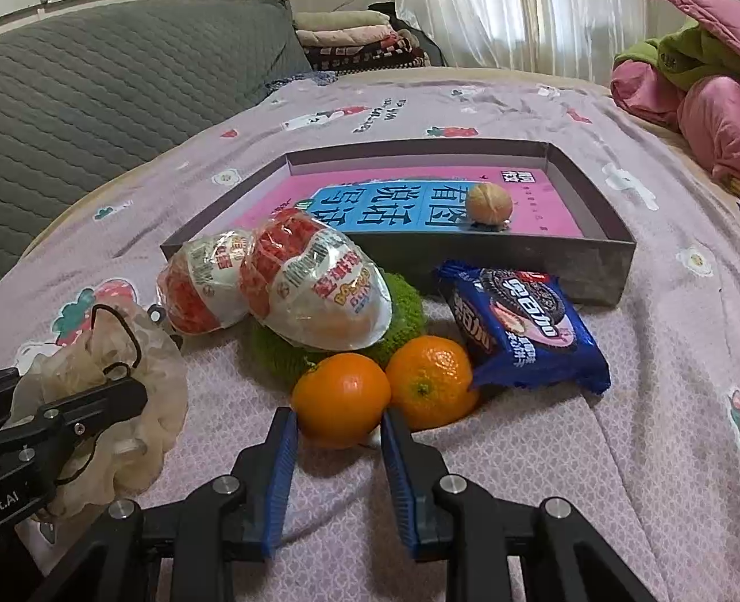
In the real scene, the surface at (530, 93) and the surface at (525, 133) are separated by 14.4 in, point to point.
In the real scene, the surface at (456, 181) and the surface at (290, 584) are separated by 12.6 in, point to point.
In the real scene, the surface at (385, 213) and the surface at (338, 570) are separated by 9.2 in, point to point.
